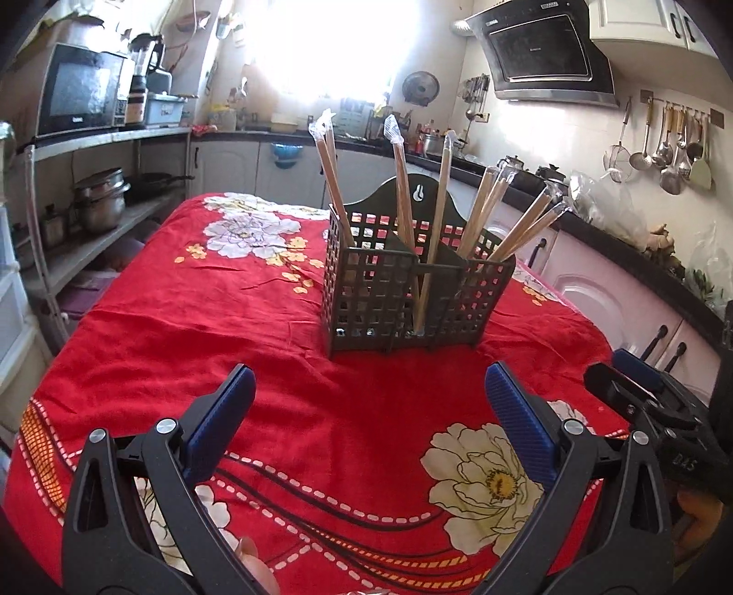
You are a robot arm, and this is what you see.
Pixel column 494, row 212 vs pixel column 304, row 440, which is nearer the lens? pixel column 304, row 440
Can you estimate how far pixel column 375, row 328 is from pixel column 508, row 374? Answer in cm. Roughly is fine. 17
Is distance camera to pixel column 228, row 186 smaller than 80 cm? No
